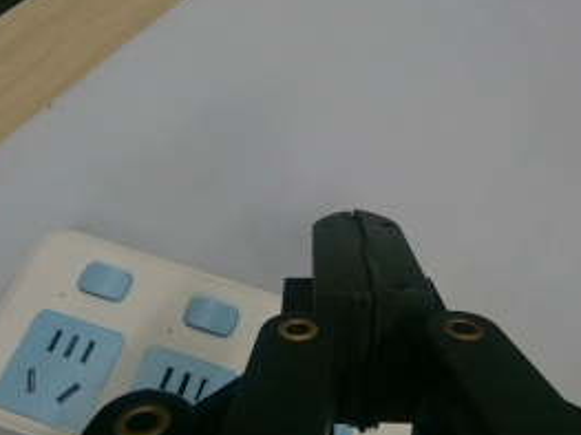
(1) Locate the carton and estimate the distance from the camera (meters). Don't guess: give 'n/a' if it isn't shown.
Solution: n/a
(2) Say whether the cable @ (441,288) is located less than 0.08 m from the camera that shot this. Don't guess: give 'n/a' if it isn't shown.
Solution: n/a
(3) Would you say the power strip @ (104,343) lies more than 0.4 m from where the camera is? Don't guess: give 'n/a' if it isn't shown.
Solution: no
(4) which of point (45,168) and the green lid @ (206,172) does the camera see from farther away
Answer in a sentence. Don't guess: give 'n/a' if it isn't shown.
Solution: n/a
